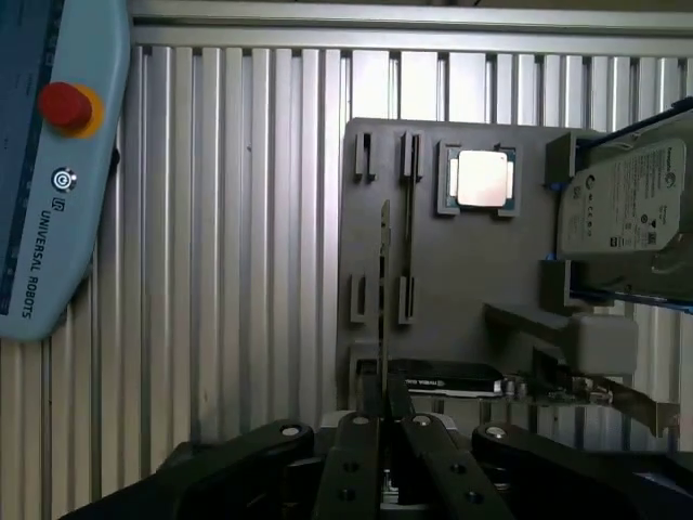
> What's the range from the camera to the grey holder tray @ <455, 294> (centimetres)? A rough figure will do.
Estimated at 34 centimetres.
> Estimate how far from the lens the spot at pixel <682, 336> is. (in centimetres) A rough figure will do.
About 36 centimetres from the camera.
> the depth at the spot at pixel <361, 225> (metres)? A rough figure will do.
0.34 metres or so.
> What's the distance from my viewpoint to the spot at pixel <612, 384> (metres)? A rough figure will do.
The camera is 0.26 metres from the spot at pixel <612, 384>.
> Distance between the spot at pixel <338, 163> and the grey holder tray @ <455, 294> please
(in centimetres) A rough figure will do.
Best guess: 14 centimetres.
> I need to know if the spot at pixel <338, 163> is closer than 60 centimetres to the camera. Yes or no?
Yes
